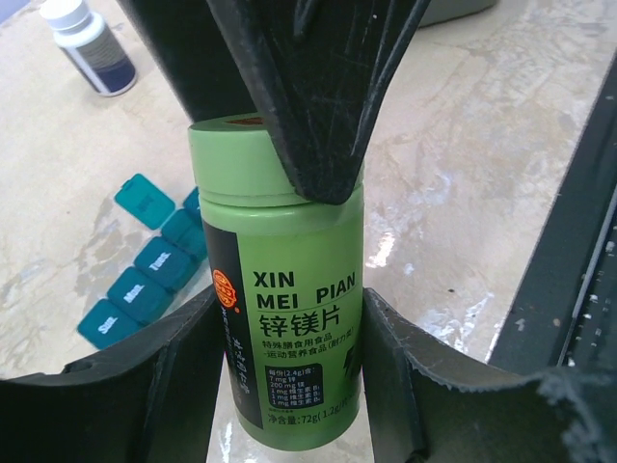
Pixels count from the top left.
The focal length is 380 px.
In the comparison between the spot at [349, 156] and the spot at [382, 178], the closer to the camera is the spot at [349, 156].
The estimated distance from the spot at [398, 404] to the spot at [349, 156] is 6 cm.
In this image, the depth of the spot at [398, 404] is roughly 8 cm.
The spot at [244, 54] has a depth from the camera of 7 cm.
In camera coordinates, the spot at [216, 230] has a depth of 10 cm.
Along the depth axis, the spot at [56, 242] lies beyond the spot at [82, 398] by 27 cm.
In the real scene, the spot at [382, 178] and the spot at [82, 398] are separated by 28 cm, point to point.
